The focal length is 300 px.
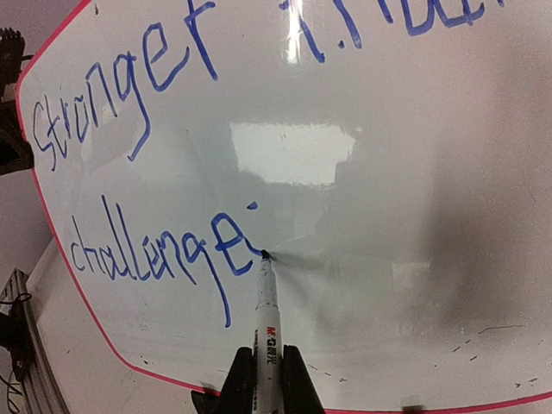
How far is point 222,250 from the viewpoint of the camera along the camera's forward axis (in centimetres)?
15.2

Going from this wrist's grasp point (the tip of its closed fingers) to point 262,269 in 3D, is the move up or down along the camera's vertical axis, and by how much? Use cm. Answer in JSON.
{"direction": "up", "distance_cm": 2.3}

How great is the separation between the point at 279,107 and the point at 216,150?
1.42 inches

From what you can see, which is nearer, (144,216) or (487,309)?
(487,309)

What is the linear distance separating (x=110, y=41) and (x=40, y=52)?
0.302ft

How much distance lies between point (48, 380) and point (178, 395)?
0.270 metres

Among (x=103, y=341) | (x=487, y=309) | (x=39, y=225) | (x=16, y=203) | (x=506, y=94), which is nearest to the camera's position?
(x=506, y=94)

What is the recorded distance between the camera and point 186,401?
0.232m

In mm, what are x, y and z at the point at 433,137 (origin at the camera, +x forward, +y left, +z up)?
(97, -60, 26)

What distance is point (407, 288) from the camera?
0.121 m

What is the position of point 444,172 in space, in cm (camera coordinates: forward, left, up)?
(9.9, -6.6, 1.4)

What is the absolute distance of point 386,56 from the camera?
0.304ft

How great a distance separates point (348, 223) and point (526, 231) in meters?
0.080

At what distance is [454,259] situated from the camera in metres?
0.108

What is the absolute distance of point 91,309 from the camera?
9.55 inches

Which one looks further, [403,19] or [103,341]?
[103,341]

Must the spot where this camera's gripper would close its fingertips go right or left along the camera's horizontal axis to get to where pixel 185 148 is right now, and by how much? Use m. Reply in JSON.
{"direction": "left", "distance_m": 0.043}

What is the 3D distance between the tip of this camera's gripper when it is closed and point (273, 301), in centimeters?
2.5

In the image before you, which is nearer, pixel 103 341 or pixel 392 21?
pixel 392 21

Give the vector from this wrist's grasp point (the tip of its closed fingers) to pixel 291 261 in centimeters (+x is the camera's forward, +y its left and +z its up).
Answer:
(4.4, -0.8, 2.6)

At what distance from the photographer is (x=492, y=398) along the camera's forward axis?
4.69 inches

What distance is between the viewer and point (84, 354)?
1.052ft

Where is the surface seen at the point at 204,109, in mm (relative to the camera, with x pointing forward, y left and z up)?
(127, 29, 45)

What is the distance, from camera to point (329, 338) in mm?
146

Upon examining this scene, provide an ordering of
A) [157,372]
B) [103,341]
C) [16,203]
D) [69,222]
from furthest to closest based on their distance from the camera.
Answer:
[16,203]
[103,341]
[157,372]
[69,222]

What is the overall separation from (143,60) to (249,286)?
13.1 cm

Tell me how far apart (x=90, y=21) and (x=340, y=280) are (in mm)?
205
